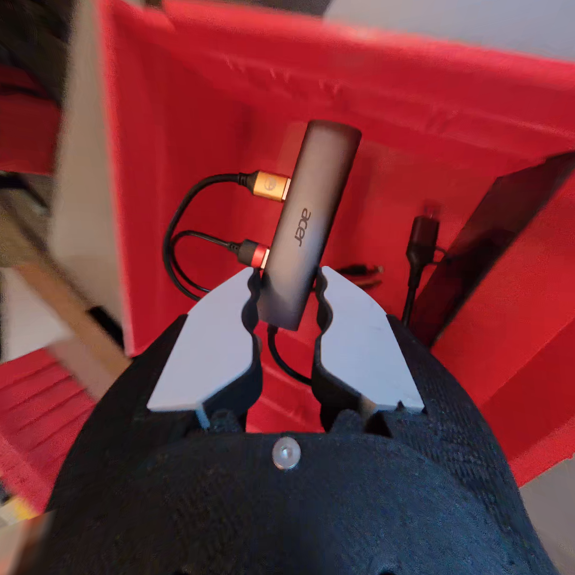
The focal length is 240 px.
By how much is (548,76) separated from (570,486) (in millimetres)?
302

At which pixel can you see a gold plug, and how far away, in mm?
[270, 186], 133 mm

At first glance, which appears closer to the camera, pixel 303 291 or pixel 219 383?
pixel 219 383

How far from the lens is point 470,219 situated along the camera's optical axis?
0.507 feet

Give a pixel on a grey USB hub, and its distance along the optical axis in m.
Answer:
(311,217), 0.124 m

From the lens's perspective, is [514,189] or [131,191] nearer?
[514,189]

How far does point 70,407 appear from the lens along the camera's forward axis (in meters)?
0.376

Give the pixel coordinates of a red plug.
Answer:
(253, 253)

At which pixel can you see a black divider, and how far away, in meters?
(498, 236), 0.106 meters

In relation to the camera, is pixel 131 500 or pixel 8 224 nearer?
pixel 131 500

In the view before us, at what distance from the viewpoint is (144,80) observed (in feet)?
0.399

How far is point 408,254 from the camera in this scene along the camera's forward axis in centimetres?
17.1

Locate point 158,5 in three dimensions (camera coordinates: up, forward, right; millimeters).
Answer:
(220, 189, -100)

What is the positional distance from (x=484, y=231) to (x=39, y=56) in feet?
6.461

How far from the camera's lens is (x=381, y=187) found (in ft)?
0.567

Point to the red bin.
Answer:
(389, 93)

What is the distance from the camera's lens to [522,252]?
155 mm

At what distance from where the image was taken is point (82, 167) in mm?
291

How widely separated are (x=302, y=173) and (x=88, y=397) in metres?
0.494

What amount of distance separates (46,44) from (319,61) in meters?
1.838

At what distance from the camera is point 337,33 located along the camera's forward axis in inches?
2.94

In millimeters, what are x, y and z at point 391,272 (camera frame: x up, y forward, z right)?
(12, 190, 82)

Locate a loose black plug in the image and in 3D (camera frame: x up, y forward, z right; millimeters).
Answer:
(420, 236), at (34, 164, 91)
